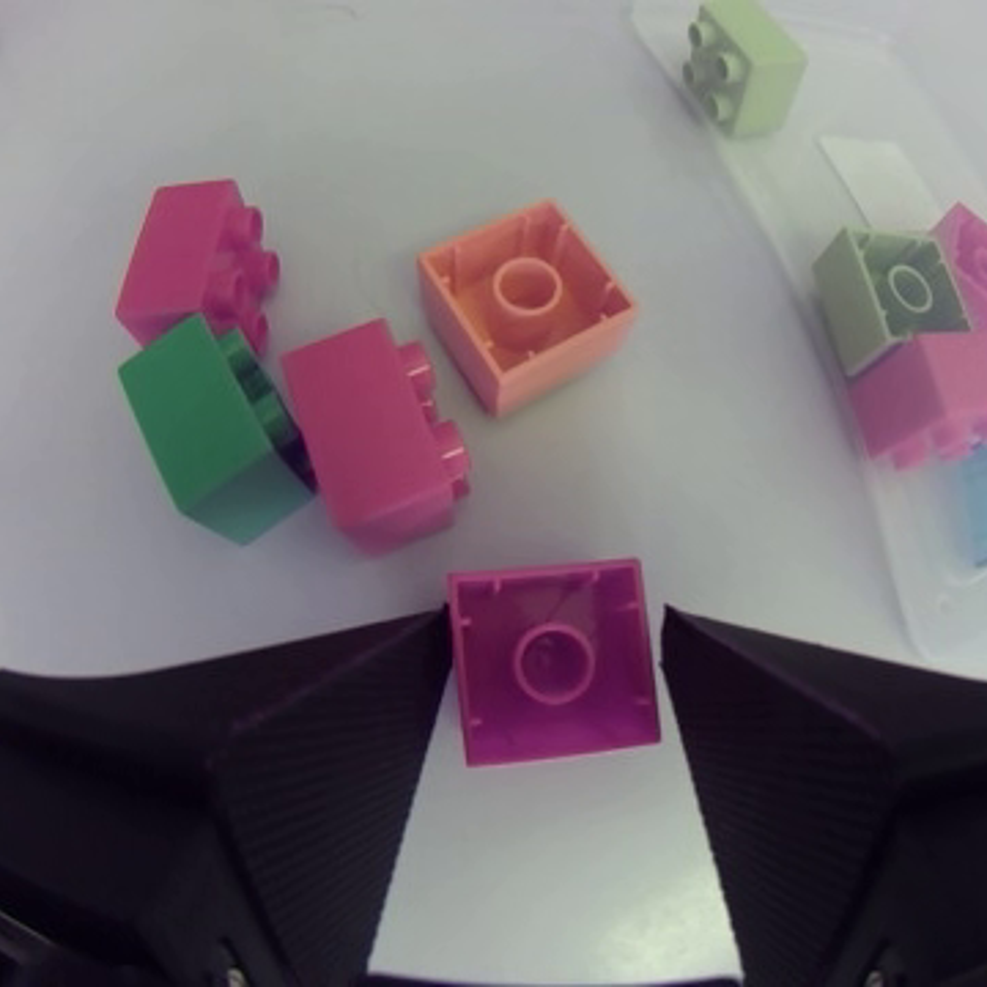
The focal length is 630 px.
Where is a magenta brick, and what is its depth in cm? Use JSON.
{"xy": [555, 675], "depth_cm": 11.2}
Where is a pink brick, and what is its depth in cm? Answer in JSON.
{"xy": [385, 453], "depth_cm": 9.2}
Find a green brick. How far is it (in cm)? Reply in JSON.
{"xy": [209, 409], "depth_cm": 8.9}
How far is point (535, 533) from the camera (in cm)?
12.5
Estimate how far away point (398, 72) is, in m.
0.158
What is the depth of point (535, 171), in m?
0.152
